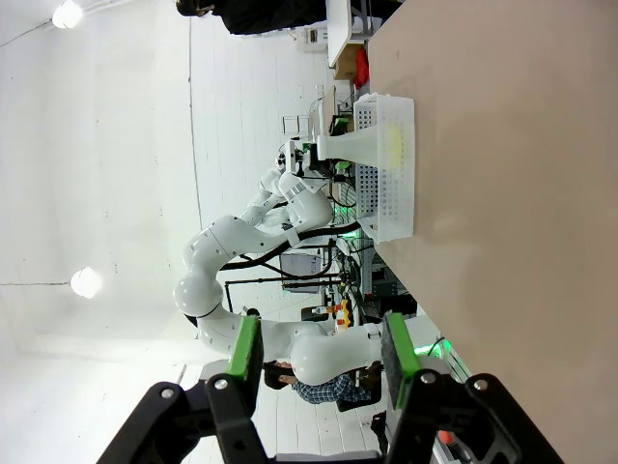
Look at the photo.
| closer to viewer the point at <579, 247> vs the point at <420, 37> | The point at <579, 247> |
| the point at <137, 185> to the point at <142, 383> dist | 2355mm |
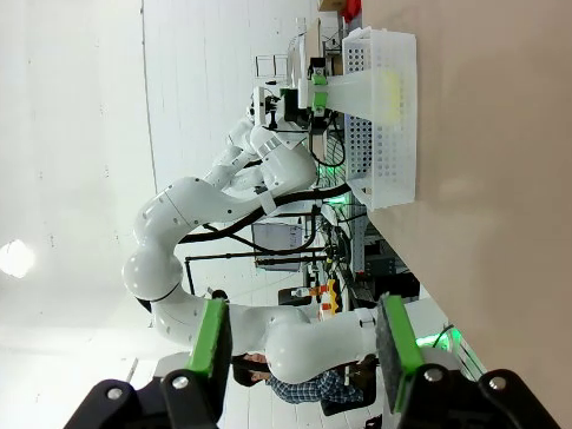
| closer to viewer the point at <71, 151> vs the point at <545, 165> | The point at <545, 165> |
| the point at <169, 114> to the point at <28, 315> dist | 2654mm |
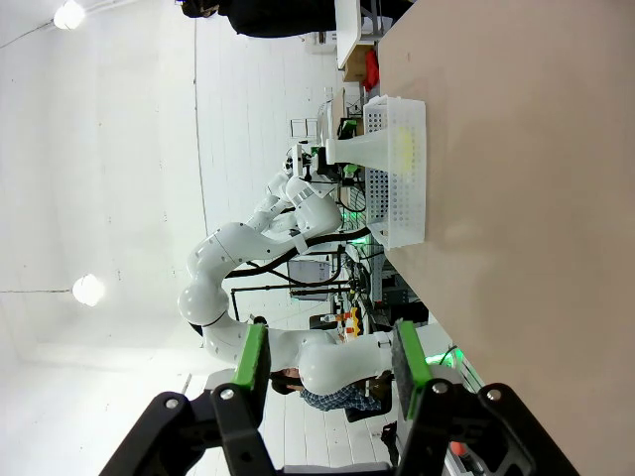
| closer to viewer the point at <602, 341> vs the point at <30, 103> | The point at <602, 341> |
| the point at <30, 103> to the point at <201, 203> dist | 2795mm |
